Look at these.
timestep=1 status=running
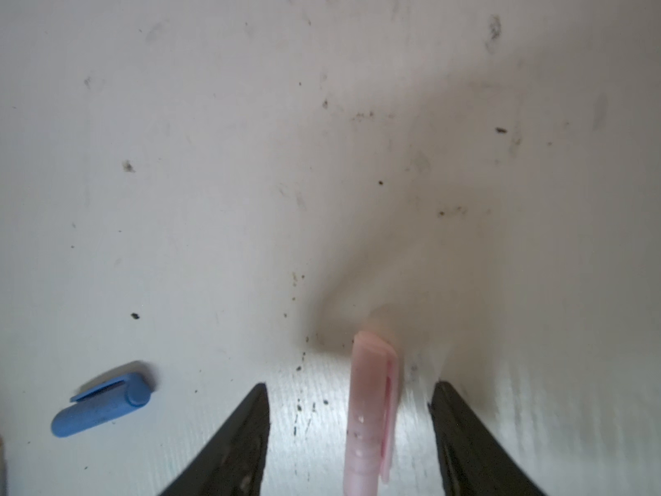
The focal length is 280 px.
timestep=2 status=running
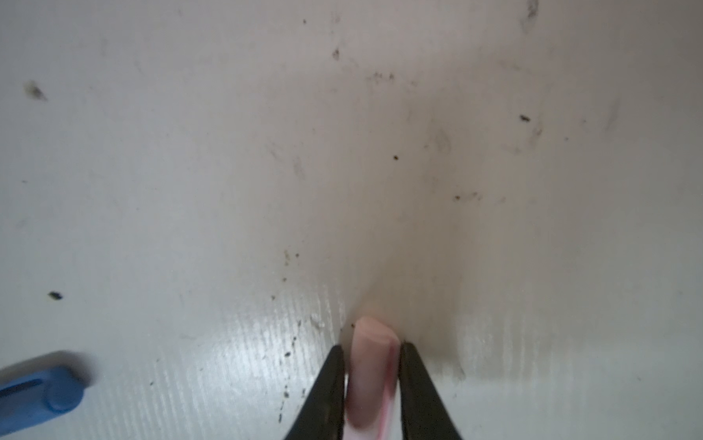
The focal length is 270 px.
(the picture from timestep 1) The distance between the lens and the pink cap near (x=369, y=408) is 10.8 cm.
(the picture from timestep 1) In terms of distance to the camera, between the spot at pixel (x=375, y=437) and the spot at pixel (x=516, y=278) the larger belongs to the spot at pixel (x=375, y=437).
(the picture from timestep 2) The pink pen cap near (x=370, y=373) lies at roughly 9.2 cm from the camera.
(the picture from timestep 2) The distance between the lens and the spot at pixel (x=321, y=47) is 8.0 cm.
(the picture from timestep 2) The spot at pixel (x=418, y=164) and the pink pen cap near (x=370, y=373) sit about 6.8 cm from each other.
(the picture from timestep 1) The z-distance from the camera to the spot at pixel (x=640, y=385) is 7.9 cm.
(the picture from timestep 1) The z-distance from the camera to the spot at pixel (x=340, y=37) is 10.0 cm.
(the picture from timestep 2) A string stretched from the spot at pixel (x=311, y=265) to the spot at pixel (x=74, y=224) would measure 8.2 cm.
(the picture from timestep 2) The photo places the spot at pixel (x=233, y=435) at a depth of 11.1 cm.
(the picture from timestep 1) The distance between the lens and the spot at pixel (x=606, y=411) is 8.3 cm.
